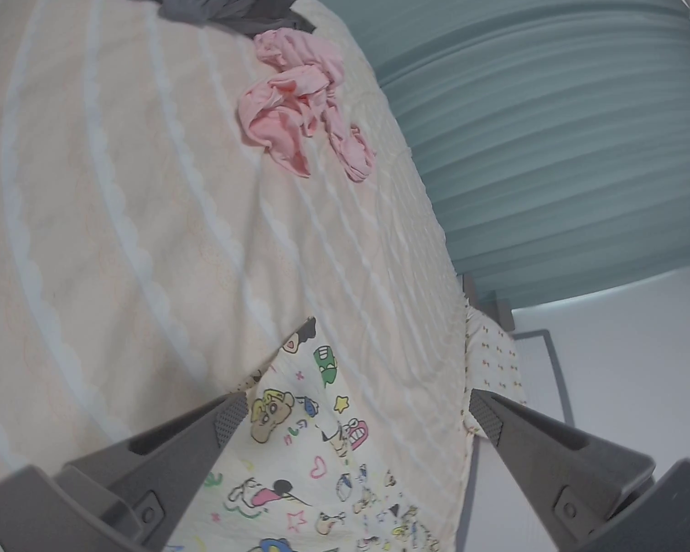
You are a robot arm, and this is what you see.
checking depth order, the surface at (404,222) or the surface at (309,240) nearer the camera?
the surface at (309,240)
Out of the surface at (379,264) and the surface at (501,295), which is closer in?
the surface at (379,264)
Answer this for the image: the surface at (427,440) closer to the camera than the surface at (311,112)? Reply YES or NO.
NO
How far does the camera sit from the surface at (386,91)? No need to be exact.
1121mm
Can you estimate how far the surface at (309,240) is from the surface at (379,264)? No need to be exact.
172mm
